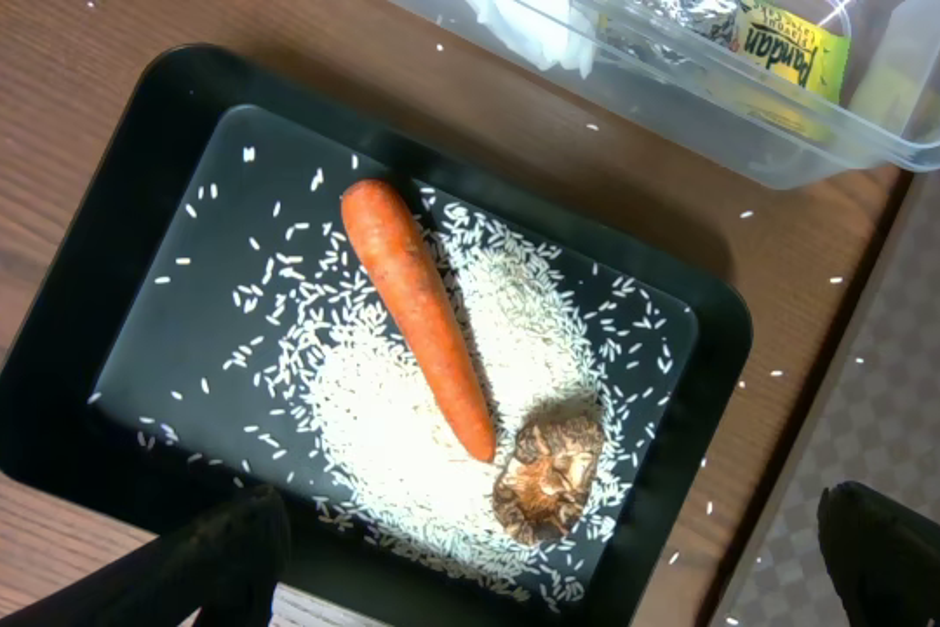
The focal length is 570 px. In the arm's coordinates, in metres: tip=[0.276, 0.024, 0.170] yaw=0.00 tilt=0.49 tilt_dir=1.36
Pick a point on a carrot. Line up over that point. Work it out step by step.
Carrot: at (390, 251)
Where the gripper would land: (511, 391)
Gap right in the image ≈ -0.052 m
Gap up in the image ≈ 0.062 m
Image right, in the arm's axes = (cos(yaw), sin(yaw)) = (cos(0.00), sin(0.00)) = (1.000, 0.000)
Image up, in the arm's axes = (-sin(yaw), cos(yaw)) = (0.000, 1.000)
Move = gap right * image right + gap up * image up = -0.052 * (1.000, 0.000) + 0.062 * (0.000, 1.000) = (-0.052, 0.062) m
Target = tip + move = (0.276, 0.024) + (-0.052, 0.062) = (0.224, 0.086) m
Distance to move = sqrt((-0.052)^2 + 0.062^2) = 0.081 m
Lined up before moving (within 0.02 m)? 0.081 >= 0.02, so no
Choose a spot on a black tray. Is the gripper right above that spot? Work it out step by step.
Black tray: at (67, 451)
Where the gripper would land: (511, 391)
Gap right in the image ≈ -0.191 m
Gap up in the image ≈ -0.025 m
Image right, in the arm's axes = (cos(yaw), sin(yaw)) = (cos(0.00), sin(0.00)) = (1.000, 0.000)
Image up, in the arm's axes = (-sin(yaw), cos(yaw)) = (0.000, 1.000)
Move = gap right * image right + gap up * image up = -0.191 * (1.000, 0.000) + (-0.025) * (0.000, 1.000) = (-0.191, -0.025) m
Target = tip + move = (0.276, 0.024) + (-0.191, -0.025) = (0.085, -0.001) m
Distance to move = sqrt((-0.191)^2 + (-0.025)^2) = 0.193 m
Lined up (within 0.02 m)? 0.193 >= 0.02, so no
